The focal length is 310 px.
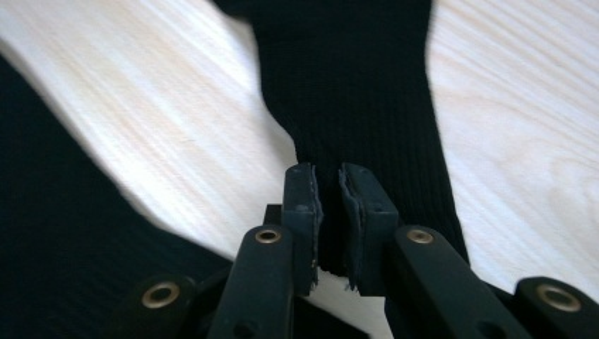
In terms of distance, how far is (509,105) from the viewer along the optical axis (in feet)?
0.43

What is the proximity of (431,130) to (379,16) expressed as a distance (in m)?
0.06

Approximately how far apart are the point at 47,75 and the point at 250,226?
0.12m

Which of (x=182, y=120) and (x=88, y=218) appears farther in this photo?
(x=182, y=120)

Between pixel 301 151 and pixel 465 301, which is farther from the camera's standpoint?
pixel 301 151

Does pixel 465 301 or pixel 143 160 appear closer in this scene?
pixel 465 301

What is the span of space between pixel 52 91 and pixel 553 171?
216 mm

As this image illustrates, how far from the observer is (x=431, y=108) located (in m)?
0.12

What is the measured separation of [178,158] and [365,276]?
0.289ft

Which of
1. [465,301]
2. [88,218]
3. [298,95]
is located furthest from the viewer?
[298,95]

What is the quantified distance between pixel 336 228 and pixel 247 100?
71 mm

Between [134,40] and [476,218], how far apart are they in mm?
168

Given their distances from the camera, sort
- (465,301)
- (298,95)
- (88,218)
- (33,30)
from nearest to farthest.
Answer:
(465,301) → (88,218) → (298,95) → (33,30)

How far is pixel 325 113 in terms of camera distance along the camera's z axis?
0.365 feet

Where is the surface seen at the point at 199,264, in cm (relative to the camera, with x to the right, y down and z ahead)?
(-2.9, 2.8, 9.0)

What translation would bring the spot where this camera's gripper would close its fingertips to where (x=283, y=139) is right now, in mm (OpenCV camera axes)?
(-15, -18, 6)

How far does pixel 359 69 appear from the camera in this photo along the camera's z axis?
0.12 meters

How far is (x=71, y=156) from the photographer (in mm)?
125

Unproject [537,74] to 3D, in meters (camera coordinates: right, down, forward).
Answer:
(0.106, -0.042, 0.136)

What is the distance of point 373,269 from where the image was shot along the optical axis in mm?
76

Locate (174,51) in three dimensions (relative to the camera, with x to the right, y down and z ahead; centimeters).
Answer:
(-5.8, -5.5, 14.2)

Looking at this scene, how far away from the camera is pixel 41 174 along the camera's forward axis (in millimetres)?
123

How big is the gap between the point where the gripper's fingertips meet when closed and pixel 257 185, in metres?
0.03

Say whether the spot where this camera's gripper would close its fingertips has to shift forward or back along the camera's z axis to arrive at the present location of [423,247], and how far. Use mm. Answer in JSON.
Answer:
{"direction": "back", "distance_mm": 46}

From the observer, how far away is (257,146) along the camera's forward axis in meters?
0.13

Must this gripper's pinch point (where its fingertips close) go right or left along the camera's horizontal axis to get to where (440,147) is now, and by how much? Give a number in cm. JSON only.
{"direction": "right", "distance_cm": 4.2}

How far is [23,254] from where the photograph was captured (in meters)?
0.09
